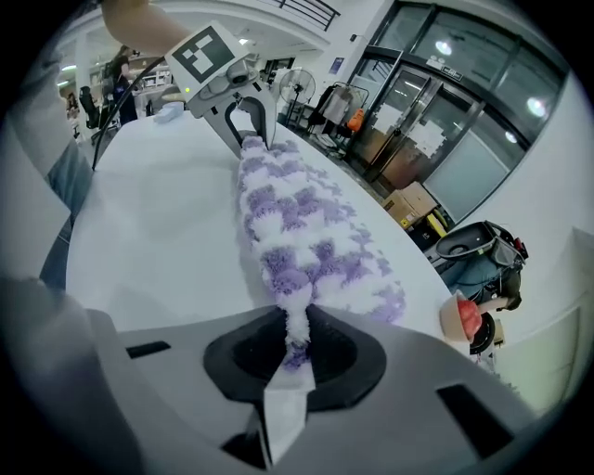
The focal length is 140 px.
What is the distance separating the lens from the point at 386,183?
254.2cm

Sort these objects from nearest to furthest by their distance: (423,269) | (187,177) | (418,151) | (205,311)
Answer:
(205,311) < (187,177) < (423,269) < (418,151)

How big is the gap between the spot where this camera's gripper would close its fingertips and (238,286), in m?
0.050

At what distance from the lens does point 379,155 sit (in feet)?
8.155

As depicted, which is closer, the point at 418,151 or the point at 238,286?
the point at 238,286

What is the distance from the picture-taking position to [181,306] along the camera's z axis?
0.292 feet

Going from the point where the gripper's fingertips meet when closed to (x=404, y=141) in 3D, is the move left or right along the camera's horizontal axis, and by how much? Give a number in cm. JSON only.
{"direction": "right", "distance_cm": 199.0}

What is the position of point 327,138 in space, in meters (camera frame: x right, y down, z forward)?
(0.695, -2.393, 3.046)

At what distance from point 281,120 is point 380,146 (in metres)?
2.855

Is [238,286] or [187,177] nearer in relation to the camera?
[238,286]

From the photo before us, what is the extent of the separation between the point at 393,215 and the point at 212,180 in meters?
2.121

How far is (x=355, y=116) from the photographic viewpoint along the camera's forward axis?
217.6 centimetres

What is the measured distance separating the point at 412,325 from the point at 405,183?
300.4cm

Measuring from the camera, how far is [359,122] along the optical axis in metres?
2.241

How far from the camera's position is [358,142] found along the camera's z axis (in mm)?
2755

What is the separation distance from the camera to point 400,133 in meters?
1.983

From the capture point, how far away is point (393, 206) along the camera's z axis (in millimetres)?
1713

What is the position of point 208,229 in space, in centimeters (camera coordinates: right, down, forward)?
(-9.8, -0.6, 13.6)

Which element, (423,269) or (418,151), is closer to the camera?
(423,269)

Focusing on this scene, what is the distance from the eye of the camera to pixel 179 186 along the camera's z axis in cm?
15.1

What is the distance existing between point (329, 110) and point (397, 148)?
1.726 metres

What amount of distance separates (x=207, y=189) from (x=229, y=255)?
104mm

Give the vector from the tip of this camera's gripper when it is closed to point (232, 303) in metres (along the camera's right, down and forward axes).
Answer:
(-0.050, 0.006, 0.001)

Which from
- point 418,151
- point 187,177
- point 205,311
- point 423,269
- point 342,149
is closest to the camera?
point 205,311

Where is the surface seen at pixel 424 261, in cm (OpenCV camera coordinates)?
(32.5, 6.7, 29.0)
